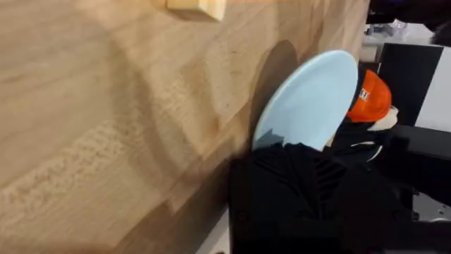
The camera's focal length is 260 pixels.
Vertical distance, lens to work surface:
69 millimeters.
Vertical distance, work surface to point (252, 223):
39 millimeters.
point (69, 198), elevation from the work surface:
0 millimeters.
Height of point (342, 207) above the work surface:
67 millimeters.
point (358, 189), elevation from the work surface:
71 millimeters.
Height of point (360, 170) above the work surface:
70 millimeters.
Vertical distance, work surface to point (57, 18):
0 millimeters.
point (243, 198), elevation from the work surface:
30 millimeters.
